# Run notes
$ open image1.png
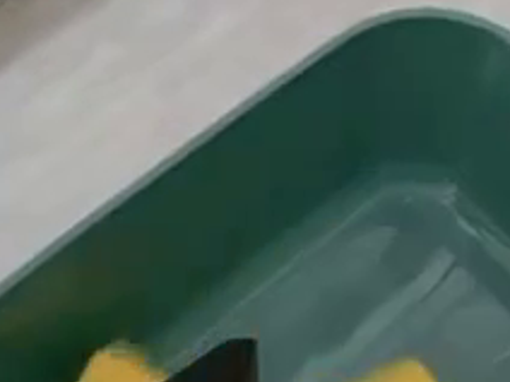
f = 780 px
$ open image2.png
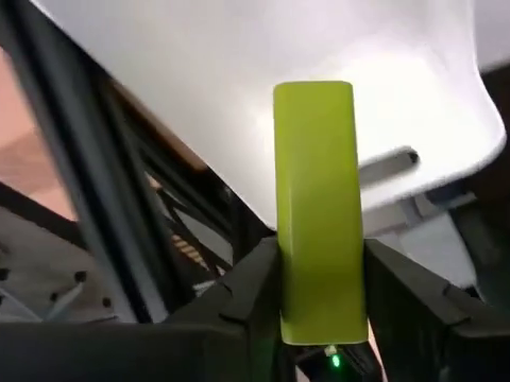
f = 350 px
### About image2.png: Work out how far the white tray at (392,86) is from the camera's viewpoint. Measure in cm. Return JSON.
{"result_cm": 22.8}

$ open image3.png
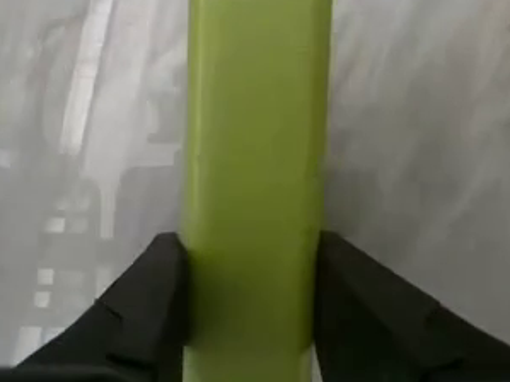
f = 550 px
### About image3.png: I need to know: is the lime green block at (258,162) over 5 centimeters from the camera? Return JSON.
{"result": true}

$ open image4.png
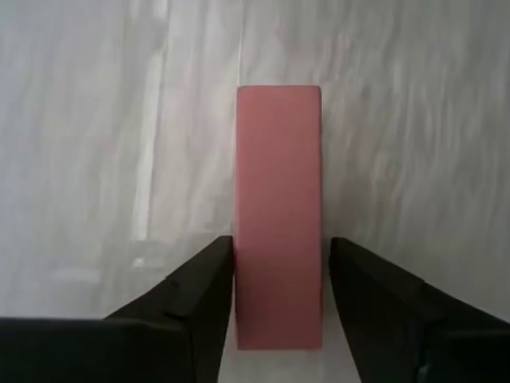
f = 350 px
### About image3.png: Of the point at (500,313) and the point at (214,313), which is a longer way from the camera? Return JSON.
{"result": "point at (500,313)"}

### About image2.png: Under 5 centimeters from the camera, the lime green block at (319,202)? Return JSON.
{"result": false}

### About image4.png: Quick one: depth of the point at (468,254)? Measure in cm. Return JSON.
{"result_cm": 10.7}

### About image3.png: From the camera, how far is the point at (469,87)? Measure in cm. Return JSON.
{"result_cm": 11.8}

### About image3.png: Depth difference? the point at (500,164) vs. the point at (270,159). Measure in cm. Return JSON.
{"result_cm": 3.0}

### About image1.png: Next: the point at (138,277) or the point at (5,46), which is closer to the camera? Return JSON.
{"result": "point at (138,277)"}

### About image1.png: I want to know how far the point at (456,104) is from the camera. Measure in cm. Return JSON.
{"result_cm": 18.9}

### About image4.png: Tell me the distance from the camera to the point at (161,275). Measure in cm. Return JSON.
{"result_cm": 10.6}

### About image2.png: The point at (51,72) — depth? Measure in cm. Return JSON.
{"result_cm": 12.4}

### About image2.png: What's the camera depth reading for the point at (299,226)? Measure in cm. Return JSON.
{"result_cm": 9.4}

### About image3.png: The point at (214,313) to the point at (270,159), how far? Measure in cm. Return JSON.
{"result_cm": 2.7}

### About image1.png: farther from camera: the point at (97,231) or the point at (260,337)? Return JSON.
{"result": "point at (260,337)"}

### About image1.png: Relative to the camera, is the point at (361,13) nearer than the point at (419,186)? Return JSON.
{"result": false}

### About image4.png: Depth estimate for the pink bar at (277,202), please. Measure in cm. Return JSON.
{"result_cm": 9.1}

